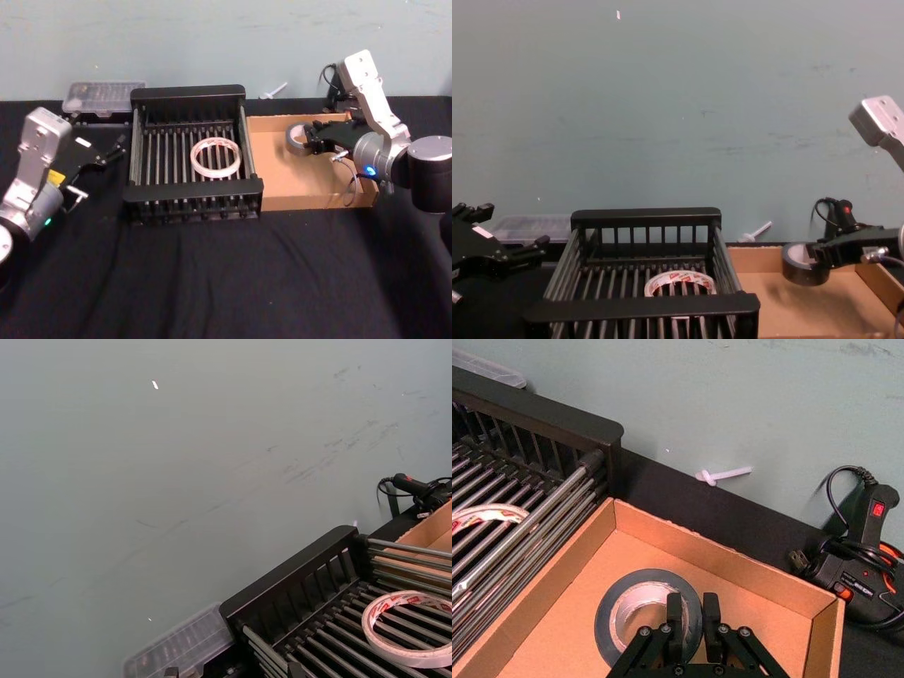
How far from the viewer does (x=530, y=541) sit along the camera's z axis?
8.18 inches

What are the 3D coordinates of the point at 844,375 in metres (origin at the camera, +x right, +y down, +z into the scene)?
(0.123, -0.098, 0.225)

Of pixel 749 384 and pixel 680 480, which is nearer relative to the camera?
pixel 749 384

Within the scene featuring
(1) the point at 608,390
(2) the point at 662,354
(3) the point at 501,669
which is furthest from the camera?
(1) the point at 608,390

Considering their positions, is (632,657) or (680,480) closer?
(632,657)

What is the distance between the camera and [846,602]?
235 mm

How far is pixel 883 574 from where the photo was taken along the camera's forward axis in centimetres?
23.6

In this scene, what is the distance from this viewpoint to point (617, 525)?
0.963 ft

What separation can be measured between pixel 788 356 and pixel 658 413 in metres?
0.144

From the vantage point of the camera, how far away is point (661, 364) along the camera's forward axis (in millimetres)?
291

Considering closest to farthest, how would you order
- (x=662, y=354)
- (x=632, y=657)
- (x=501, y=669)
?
(x=632, y=657), (x=501, y=669), (x=662, y=354)

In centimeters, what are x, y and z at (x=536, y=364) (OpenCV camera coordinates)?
(-17.1, -17.4, 37.2)

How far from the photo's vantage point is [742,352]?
249 mm

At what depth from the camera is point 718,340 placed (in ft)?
0.825

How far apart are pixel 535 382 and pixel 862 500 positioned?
1.294ft

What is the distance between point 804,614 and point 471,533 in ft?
0.946

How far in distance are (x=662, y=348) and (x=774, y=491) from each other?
17.8 cm

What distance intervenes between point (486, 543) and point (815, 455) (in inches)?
11.59

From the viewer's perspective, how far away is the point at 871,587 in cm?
23.3

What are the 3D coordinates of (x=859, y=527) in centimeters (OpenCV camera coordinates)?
(14.4, 1.5, 24.2)

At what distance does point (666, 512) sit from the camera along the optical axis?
31.9 centimetres

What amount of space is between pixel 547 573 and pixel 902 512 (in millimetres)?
300

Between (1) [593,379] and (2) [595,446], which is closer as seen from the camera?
(2) [595,446]
